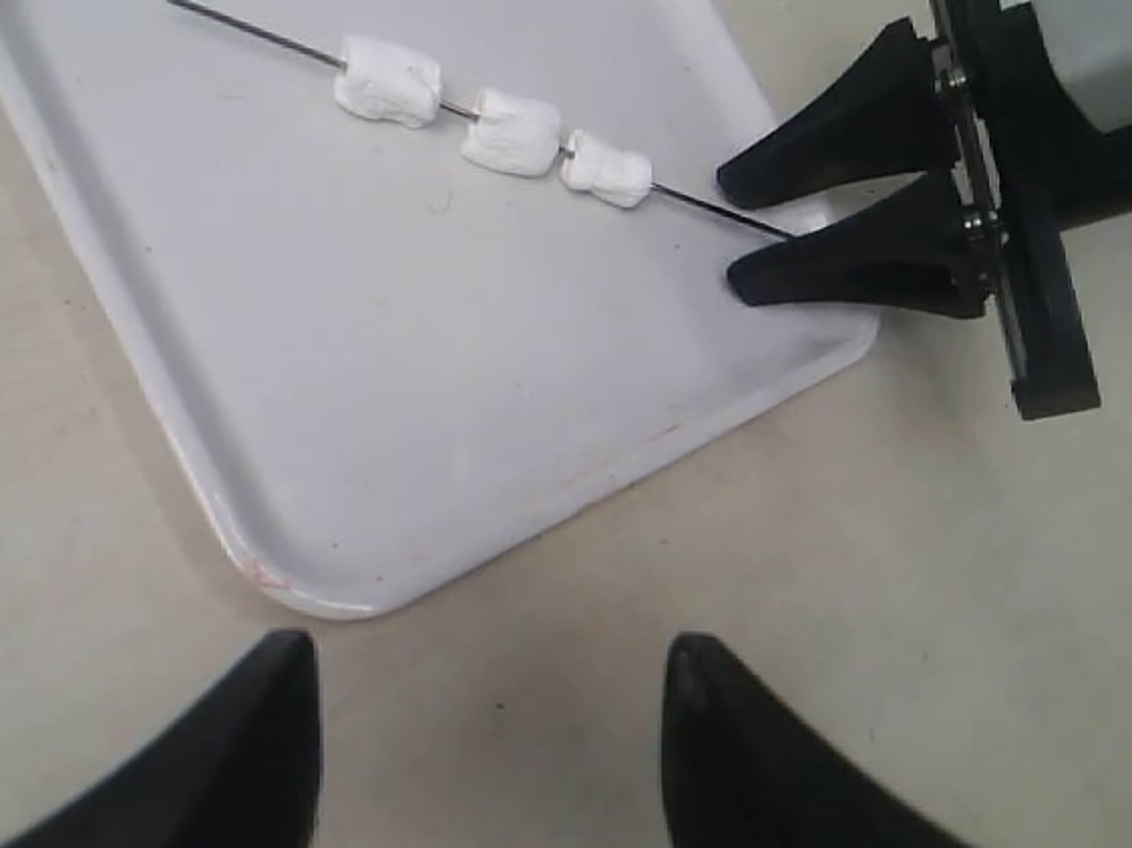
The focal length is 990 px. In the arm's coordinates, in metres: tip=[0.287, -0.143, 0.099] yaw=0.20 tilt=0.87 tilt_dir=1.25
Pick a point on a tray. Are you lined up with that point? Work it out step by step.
Tray: at (405, 352)
Where the gripper would land if it went straight down: (227, 750)
Error right in the picture ≈ 0.037 m
Error up in the picture ≈ 0.101 m
Picture right, in the arm's axes = (cos(yaw), sin(yaw)) = (cos(0.20), sin(0.20)) = (0.980, 0.199)
Picture up, in the arm's axes = (-sin(yaw), cos(yaw)) = (-0.199, 0.980)
Move = error right × picture right + error up × picture up = 0.037 × (0.980, 0.199) + 0.101 × (-0.199, 0.980) = (0.016, 0.106) m
Target = tip + move = (0.287, -0.143) + (0.016, 0.106) = (0.303, -0.037) m
Length of the move = √(0.016² + 0.106²) = 0.107 m
Lined up (within 0.02 m)? 0.107 ≥ 0.02, so no
